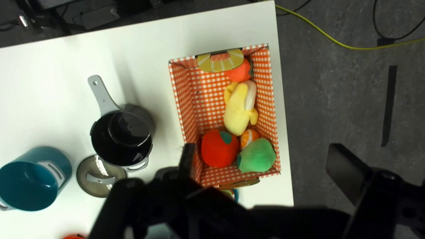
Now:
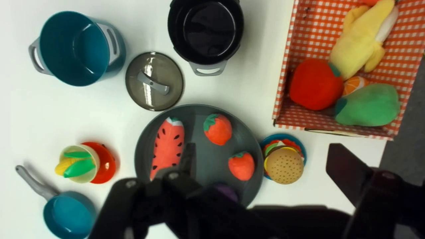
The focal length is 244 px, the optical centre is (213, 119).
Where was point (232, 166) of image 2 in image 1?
hidden
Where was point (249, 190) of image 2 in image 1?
hidden
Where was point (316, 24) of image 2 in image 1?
[208, 100]
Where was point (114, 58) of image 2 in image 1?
[62, 181]
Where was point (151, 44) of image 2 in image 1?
[89, 150]
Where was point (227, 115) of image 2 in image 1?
hidden
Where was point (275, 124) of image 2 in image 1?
hidden
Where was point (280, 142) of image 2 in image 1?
hidden
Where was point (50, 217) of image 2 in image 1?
out of view
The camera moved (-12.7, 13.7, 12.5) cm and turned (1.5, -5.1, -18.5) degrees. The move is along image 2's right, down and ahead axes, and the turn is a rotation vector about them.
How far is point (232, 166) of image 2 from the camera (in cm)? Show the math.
Match in image 1: hidden, so can't triangulate
Estimated depth ≈ 43.9 cm
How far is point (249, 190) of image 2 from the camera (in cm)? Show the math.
Match in image 1: hidden, so can't triangulate
Estimated depth ≈ 47.8 cm
